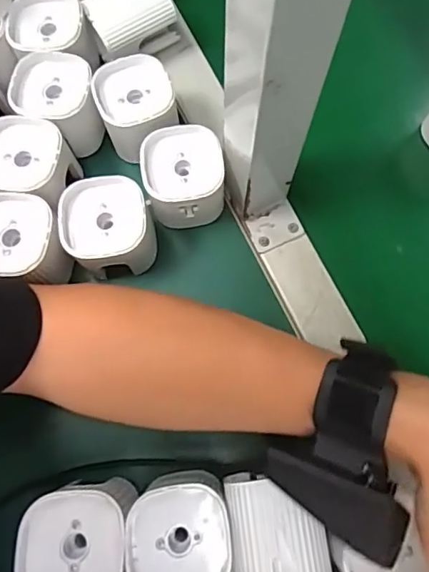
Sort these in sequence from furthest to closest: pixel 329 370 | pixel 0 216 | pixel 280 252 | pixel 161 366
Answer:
1. pixel 280 252
2. pixel 0 216
3. pixel 161 366
4. pixel 329 370

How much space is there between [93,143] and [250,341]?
21.6 centimetres

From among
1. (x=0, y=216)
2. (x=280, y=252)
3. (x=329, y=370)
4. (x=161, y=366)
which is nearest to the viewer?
(x=329, y=370)

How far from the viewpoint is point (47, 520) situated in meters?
0.31

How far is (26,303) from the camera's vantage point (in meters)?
0.32

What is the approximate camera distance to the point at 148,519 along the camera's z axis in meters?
0.32

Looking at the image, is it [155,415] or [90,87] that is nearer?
[155,415]

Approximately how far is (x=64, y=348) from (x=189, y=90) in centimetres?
24.5

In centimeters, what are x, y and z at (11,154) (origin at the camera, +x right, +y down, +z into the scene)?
(-13.9, -9.2, 36.3)

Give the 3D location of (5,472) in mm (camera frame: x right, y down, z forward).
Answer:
(-120, 104, 341)

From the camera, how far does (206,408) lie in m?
0.30

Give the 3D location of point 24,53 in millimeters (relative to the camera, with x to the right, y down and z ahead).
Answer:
(-137, -170, 370)

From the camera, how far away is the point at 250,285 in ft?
1.32

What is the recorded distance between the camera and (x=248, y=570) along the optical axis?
0.32 metres

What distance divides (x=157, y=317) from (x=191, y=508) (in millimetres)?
104

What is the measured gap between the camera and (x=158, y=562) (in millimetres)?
313

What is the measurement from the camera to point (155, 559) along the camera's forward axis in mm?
313

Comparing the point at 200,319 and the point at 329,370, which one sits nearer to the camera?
the point at 329,370

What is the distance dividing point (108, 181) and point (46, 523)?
0.647 feet

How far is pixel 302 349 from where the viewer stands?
0.29 meters

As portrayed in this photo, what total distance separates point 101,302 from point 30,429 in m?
0.08

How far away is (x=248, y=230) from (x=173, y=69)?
0.16 meters

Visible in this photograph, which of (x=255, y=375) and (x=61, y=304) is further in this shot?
(x=61, y=304)
